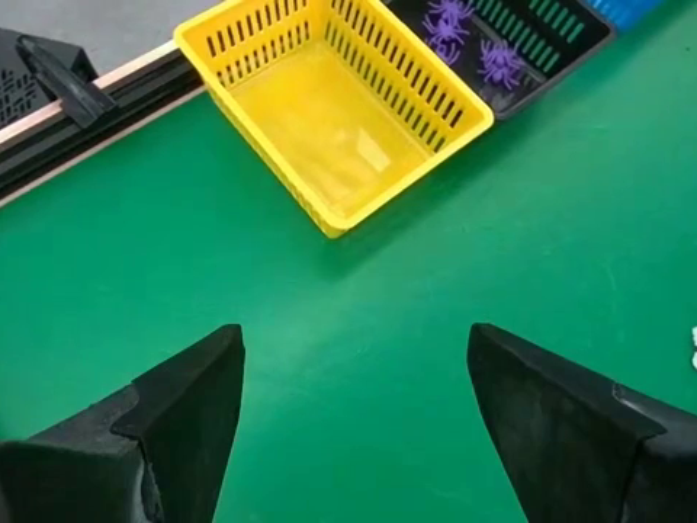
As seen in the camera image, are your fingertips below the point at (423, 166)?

Yes.

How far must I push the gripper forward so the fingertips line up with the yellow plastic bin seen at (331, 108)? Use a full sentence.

Only counting the approach direction, the yellow plastic bin seen at (331, 108) is forward of the fingertip plane by 0.228 meters.

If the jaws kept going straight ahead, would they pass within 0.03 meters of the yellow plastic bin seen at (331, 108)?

no

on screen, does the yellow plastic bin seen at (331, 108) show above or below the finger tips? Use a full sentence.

In the image, the yellow plastic bin seen at (331, 108) is above the finger tips.

